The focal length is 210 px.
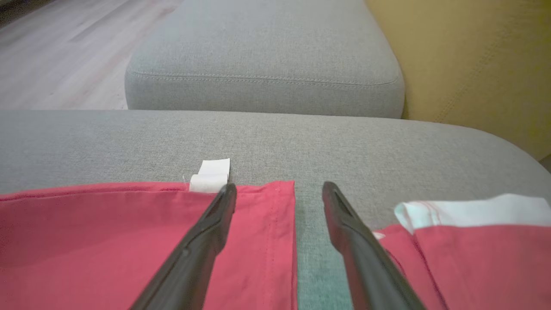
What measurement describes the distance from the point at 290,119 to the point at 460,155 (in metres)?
0.195

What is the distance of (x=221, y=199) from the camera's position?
0.095 m

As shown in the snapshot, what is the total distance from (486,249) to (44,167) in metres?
0.340

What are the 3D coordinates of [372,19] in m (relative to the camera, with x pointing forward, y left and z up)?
(0.509, -0.236, 0.376)

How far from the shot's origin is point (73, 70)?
100.6 centimetres

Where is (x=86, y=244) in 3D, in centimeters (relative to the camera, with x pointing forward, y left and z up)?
(14.0, 13.0, -4.9)

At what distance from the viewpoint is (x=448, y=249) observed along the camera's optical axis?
104 mm

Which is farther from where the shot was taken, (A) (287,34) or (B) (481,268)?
(A) (287,34)

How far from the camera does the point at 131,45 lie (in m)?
1.151

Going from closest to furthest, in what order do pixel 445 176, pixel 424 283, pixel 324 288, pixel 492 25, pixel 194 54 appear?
pixel 424 283
pixel 324 288
pixel 445 176
pixel 492 25
pixel 194 54

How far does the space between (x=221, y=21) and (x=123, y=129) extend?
13.15 inches

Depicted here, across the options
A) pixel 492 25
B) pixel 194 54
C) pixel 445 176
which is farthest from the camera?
pixel 194 54

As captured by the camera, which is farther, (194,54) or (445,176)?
(194,54)

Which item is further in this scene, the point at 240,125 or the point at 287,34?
the point at 287,34

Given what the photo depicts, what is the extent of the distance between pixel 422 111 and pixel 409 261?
396 millimetres

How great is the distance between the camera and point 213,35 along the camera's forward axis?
1.320ft

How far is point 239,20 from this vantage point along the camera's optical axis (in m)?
0.430

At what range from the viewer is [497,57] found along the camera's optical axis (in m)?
0.274

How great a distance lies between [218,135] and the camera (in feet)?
0.751

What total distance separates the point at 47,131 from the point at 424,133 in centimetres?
44.4

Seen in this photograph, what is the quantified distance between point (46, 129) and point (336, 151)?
33.1 centimetres

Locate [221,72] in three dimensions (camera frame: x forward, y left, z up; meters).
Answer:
(0.369, 0.096, 0.174)

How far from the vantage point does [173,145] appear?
0.701 feet
